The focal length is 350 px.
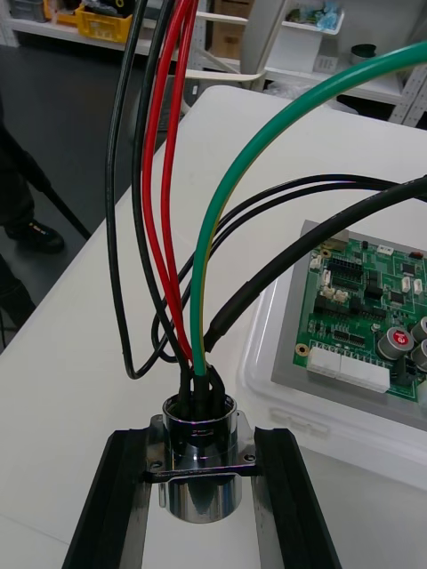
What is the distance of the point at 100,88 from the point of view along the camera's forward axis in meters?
2.513

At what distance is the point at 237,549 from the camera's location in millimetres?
277

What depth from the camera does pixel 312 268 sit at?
287 mm

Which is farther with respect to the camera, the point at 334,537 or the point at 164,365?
the point at 164,365

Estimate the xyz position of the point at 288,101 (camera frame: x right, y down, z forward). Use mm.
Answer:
(184, -428, 816)

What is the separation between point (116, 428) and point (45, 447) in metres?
0.066

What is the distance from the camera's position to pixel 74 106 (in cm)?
231.8

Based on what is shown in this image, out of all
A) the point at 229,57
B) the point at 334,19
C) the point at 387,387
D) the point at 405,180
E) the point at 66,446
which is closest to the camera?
the point at 387,387

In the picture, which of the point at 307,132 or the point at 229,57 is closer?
the point at 307,132

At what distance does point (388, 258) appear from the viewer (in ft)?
0.991

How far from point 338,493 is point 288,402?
126 millimetres

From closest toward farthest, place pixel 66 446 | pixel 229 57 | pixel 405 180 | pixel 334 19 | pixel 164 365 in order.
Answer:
pixel 66 446
pixel 164 365
pixel 405 180
pixel 334 19
pixel 229 57

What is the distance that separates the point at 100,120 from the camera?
222.5 cm

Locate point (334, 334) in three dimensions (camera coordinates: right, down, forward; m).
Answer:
(0.088, 0.037, 0.248)

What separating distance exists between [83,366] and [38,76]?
116.39 inches

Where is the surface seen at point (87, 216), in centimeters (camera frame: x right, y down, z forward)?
(-58.6, -31.9, 166.1)

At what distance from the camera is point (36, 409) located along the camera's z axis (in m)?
0.342

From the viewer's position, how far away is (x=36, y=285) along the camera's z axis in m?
1.387

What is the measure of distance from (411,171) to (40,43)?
3.468 meters

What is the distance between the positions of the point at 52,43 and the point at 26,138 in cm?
155.2

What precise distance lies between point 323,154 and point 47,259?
121.8 centimetres

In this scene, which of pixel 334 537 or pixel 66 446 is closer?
pixel 334 537

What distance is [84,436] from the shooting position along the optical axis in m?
0.330
